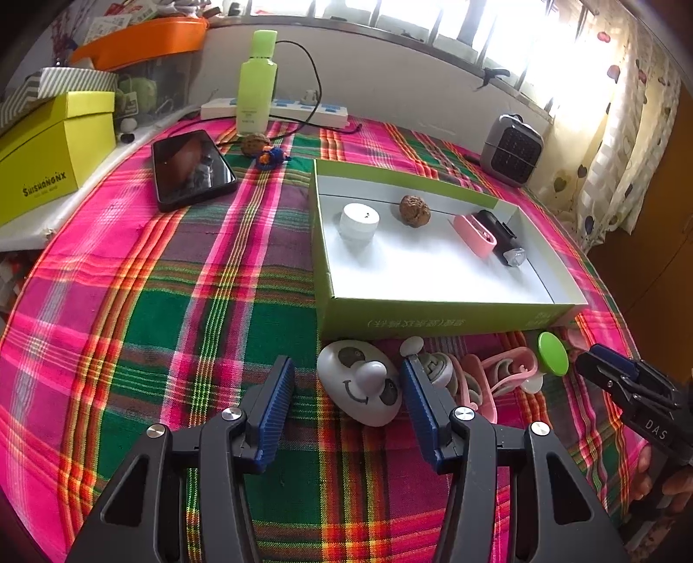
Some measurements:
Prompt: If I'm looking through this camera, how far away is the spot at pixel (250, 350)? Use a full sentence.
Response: The spot at pixel (250, 350) has a depth from the camera of 12.7 centimeters.

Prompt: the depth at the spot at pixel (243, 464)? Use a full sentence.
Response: The depth of the spot at pixel (243, 464) is 6.2 centimeters.

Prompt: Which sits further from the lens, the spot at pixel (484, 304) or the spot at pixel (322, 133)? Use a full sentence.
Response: Comparing how far the spot at pixel (322, 133) and the spot at pixel (484, 304) are from the camera, the farther is the spot at pixel (322, 133).

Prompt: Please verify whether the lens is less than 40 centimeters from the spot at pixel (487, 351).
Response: yes

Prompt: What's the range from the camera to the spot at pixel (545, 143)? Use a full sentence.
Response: The spot at pixel (545, 143) is at a depth of 53.4 centimeters.

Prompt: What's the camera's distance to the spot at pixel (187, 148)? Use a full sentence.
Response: Looking through the camera, the spot at pixel (187, 148) is about 22.3 centimeters away.

